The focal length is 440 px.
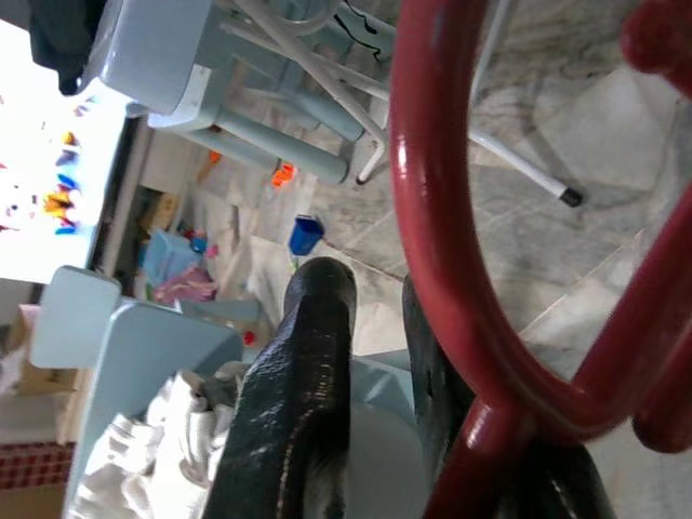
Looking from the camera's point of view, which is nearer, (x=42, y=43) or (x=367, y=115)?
(x=42, y=43)

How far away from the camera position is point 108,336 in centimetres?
56.8

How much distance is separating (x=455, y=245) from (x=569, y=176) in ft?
2.82

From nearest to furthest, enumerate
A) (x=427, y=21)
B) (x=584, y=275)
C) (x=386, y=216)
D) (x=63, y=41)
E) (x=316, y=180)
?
(x=427, y=21) → (x=63, y=41) → (x=584, y=275) → (x=386, y=216) → (x=316, y=180)

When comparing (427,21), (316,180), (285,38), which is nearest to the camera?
(427,21)

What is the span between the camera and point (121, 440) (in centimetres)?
47.9

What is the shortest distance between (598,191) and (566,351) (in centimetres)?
28.9

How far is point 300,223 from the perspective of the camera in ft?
4.37

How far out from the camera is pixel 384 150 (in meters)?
1.09

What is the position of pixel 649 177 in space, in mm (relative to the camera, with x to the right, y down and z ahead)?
(501, -137, 716)

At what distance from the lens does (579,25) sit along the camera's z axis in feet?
2.78

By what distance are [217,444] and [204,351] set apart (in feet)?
0.97

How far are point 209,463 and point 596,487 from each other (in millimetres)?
344

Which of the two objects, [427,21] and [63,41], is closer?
[427,21]

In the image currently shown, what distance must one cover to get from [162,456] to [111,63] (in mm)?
331

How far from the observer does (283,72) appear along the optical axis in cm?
113.5

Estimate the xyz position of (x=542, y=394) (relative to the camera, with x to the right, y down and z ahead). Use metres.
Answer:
(0.030, 0.021, 0.068)

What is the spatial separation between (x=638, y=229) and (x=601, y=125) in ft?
0.68

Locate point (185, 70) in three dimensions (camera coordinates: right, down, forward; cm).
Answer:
(-9.8, -11.4, 26.2)

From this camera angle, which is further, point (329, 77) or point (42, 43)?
point (329, 77)

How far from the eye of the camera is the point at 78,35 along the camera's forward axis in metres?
0.40

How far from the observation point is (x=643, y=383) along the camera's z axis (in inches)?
2.77

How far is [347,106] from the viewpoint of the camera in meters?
0.81
